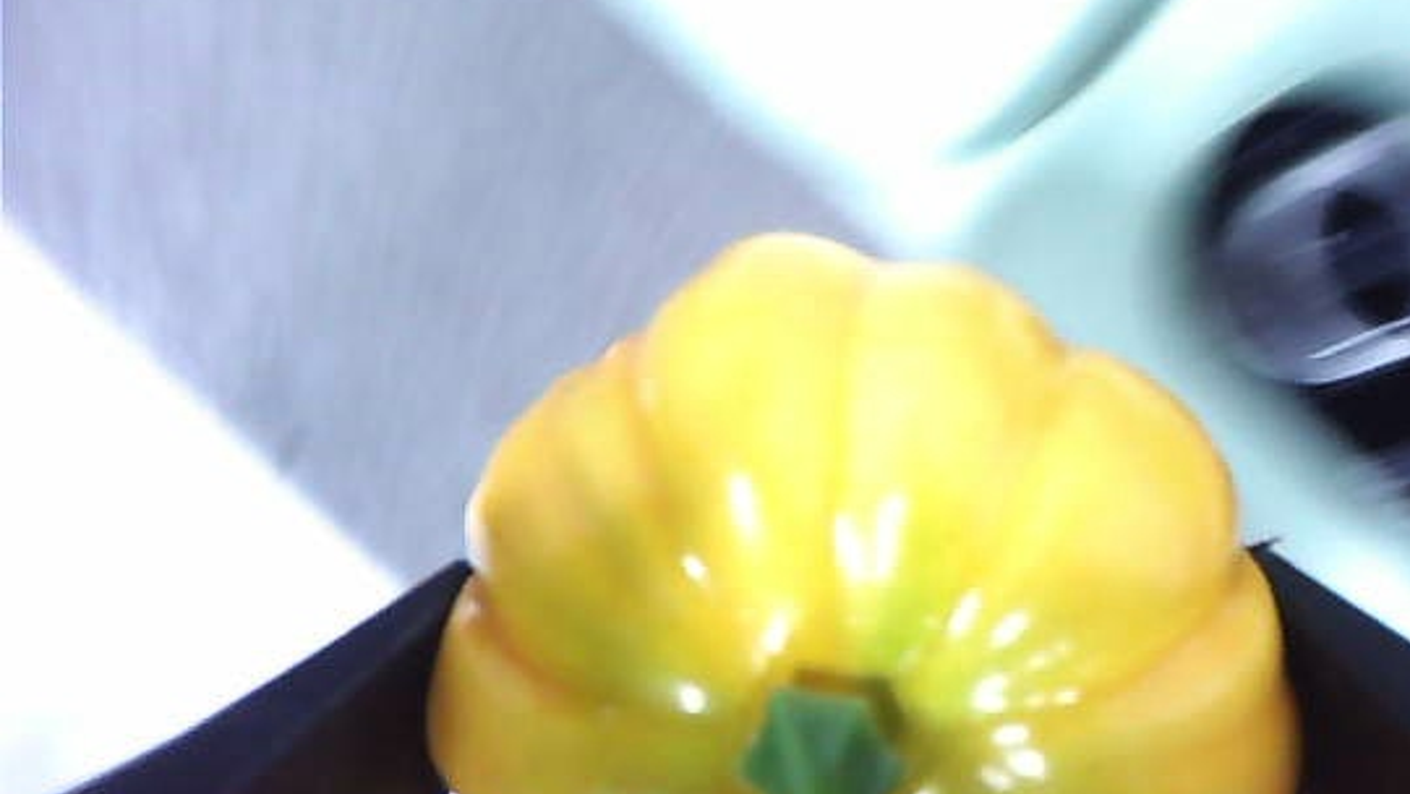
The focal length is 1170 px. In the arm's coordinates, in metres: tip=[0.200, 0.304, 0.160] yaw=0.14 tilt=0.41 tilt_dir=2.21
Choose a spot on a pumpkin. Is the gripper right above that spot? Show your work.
Pumpkin: pixel (862, 607)
Spot straight below the gripper: (866, 595)
Offset right in the picture ≈ 0.005 m
Offset up in the picture ≈ 0.007 m
Picture right, in the arm's axes = (cos(yaw), sin(yaw)) = (cos(0.14), sin(0.14)) = (0.990, 0.140)
Picture up, in the arm's axes = (-sin(yaw), cos(yaw)) = (-0.140, 0.990)
Move = offset right × picture right + offset up × picture up = 0.005 × (0.990, 0.140) + 0.007 × (-0.140, 0.990) = (0.004, 0.008) m
New position = tip + move = (0.200, 0.304) + (0.004, 0.008) = (0.204, 0.312) m
Length of the move = √(0.004² + 0.008²) = 0.009 m
Lined up (within 0.02 m)? 0.009 < 0.02, so yes
